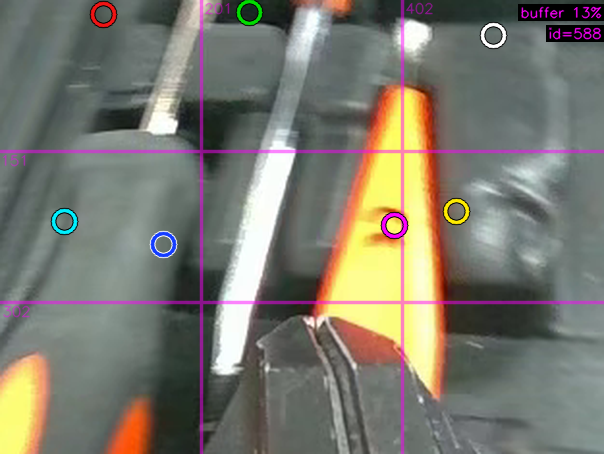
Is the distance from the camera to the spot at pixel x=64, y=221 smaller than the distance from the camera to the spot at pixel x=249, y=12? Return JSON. {"estimate": true}
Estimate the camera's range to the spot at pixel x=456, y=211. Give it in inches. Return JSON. {"estimate_in": 4.5}
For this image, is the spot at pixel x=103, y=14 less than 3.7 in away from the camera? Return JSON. {"estimate": false}
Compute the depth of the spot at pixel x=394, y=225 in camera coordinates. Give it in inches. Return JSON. {"estimate_in": 4.5}
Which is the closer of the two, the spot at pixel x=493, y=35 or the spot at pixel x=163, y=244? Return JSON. {"estimate": "spot at pixel x=163, y=244"}
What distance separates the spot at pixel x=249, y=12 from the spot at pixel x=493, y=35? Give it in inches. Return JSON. {"estimate_in": 1.9}
